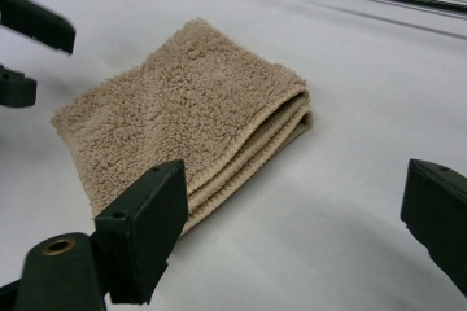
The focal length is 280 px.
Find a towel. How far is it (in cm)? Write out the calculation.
Position in the image: (208, 106)
Opposite edges: (86, 194), (278, 65)
Span in the image = √((278 − 86)² + (194 − 65)²) = 231 px
Actual span ≈ 13.0 cm
Distance = focal length × actual span / span in the image = 280 × 13.0 / 231 = 15.8 cm
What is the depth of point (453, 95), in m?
0.15
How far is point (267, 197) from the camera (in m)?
0.14
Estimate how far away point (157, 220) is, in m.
0.07
